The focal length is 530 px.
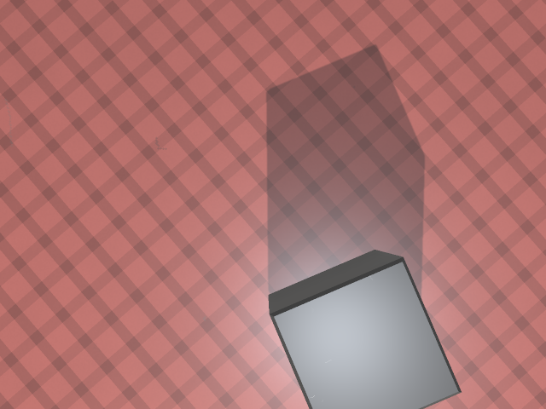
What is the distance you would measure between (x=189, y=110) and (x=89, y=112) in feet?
0.138

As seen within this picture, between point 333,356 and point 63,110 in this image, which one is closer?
point 333,356

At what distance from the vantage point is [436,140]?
0.731 ft

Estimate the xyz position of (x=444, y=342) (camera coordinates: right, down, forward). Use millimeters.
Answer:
(70, 57, 220)

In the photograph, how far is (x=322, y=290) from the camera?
17.4cm

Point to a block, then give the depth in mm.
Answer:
(363, 337), 172 mm

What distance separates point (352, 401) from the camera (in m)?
0.172

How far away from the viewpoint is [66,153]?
220mm

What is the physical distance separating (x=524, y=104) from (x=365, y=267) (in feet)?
0.344

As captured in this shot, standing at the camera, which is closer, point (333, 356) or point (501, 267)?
point (333, 356)

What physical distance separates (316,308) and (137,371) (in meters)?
0.090

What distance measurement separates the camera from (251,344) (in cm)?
21.9

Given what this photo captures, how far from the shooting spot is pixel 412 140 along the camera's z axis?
22.3 cm

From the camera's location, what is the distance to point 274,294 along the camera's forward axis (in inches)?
8.37

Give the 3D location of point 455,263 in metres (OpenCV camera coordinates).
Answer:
(0.075, 0.025, 0.221)

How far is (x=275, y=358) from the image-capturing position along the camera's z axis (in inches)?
8.62

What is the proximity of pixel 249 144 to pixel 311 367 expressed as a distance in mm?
95
